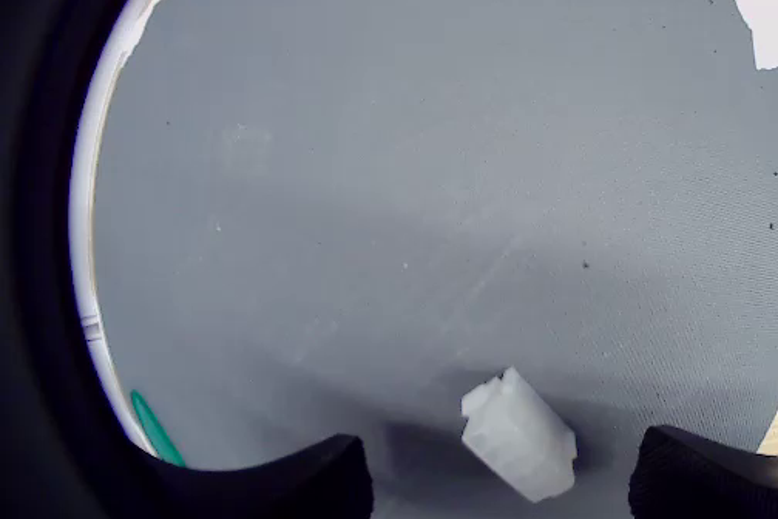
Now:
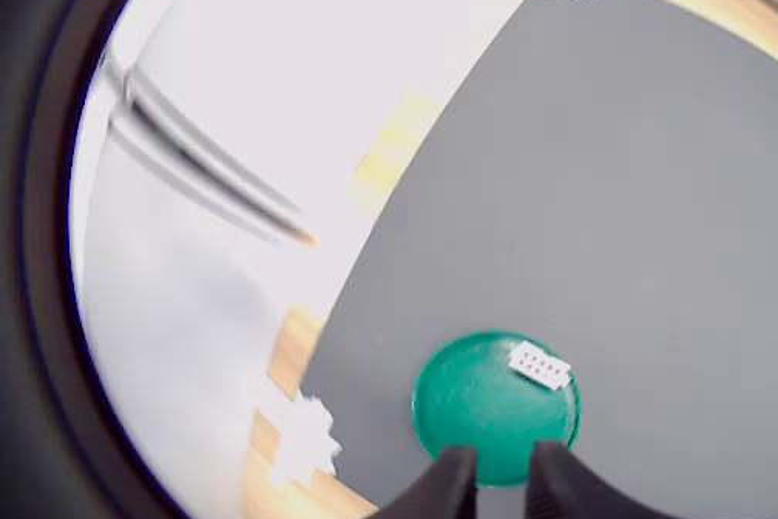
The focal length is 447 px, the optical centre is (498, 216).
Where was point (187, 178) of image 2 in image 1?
out of view
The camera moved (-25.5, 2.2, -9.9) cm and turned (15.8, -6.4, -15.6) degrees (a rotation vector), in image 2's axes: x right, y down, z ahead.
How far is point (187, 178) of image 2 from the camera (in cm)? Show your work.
Match in image 1: out of view, so can't triangulate
Depth by eye ≈ 12.5 cm
